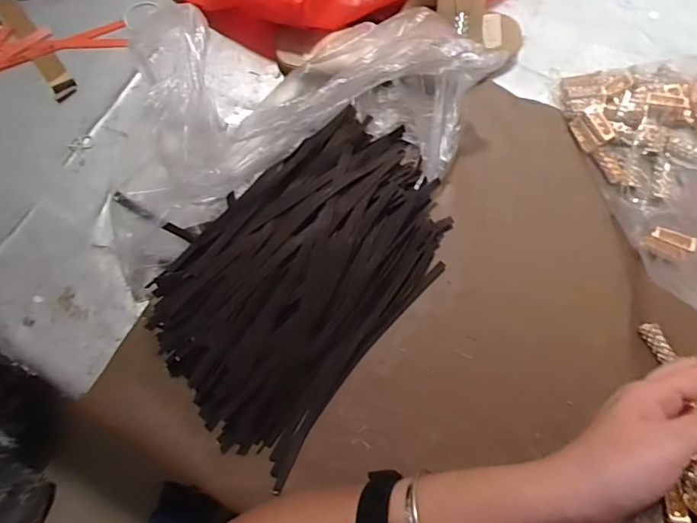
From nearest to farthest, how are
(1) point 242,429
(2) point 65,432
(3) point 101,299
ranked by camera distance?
(1) point 242,429 → (3) point 101,299 → (2) point 65,432

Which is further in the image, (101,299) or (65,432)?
(65,432)

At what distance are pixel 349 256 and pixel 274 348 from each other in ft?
0.301

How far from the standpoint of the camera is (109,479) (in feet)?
3.547

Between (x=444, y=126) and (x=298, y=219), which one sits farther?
(x=444, y=126)

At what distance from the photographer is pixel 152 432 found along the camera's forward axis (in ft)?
1.290

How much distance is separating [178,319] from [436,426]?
223 mm

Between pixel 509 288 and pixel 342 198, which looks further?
pixel 509 288

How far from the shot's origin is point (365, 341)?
0.406 meters

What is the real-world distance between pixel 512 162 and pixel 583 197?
7.3 centimetres

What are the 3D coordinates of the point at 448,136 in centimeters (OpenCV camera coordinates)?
(9.0, -11.3, 43.9)

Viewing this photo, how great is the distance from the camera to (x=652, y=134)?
46.7 centimetres

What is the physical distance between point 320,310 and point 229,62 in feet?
0.955

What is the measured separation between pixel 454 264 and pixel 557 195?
0.125 meters

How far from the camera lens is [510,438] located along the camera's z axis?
0.394 metres

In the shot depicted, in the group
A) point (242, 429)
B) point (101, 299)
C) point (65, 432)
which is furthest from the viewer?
point (65, 432)

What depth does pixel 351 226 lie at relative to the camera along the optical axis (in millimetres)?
390

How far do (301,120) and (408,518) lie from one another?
0.289 metres

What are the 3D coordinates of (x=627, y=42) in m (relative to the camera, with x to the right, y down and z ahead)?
(0.296, -0.232, 0.514)

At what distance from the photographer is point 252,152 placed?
36.5 cm

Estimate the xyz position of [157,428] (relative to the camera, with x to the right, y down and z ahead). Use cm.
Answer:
(-15.4, 13.5, 39.2)

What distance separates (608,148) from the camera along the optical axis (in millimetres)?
462

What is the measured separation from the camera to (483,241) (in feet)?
1.472
